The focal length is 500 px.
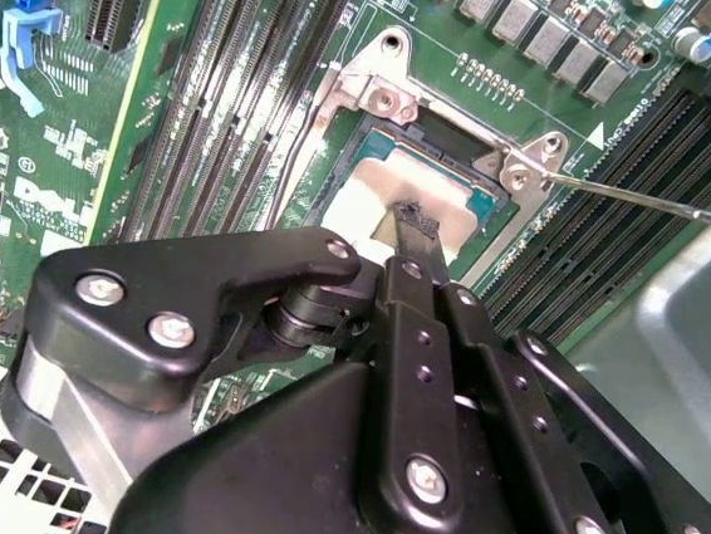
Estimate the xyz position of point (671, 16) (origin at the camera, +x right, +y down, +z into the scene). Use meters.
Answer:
(0.082, -0.065, 0.126)

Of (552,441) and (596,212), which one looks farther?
(596,212)

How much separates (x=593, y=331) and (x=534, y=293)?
0.108 ft

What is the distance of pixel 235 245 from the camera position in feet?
0.329

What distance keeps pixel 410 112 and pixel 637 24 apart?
0.063 m

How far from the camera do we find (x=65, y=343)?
0.226 ft

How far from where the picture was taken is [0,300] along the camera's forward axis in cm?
19.1

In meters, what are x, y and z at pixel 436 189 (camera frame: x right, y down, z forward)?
(0.024, -0.023, 0.149)

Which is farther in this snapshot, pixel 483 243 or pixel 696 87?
pixel 483 243

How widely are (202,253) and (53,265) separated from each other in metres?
0.025

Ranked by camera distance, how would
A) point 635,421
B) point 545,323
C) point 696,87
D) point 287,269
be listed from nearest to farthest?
point 287,269, point 696,87, point 635,421, point 545,323

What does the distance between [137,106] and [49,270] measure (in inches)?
2.42

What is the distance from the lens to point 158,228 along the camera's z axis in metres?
0.164

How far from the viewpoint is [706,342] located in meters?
0.150

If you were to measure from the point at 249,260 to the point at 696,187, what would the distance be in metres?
0.139

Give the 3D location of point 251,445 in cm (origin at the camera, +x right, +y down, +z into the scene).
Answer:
(-1.3, 2.3, 6.4)

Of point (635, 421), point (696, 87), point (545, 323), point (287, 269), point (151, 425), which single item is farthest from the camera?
point (545, 323)

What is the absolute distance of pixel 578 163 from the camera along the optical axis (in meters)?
0.150

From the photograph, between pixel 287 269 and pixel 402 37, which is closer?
pixel 287 269

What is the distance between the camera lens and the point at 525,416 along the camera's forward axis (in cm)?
8.5

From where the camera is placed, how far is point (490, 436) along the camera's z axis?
0.287 feet

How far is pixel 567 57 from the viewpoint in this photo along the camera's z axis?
0.127m

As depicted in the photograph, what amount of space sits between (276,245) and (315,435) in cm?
4.9
